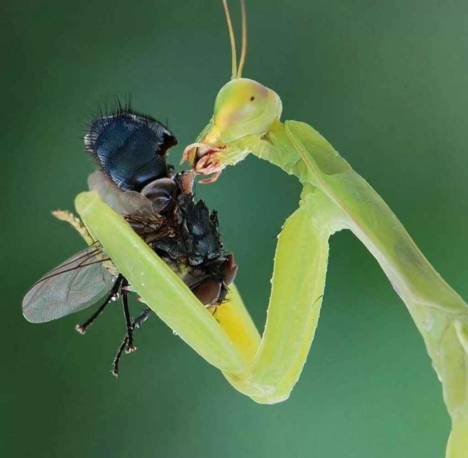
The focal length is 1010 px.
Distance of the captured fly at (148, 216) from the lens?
5.0 centimeters

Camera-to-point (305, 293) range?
5.1 centimeters

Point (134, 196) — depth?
4.9 centimeters

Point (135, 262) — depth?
4.7 centimeters

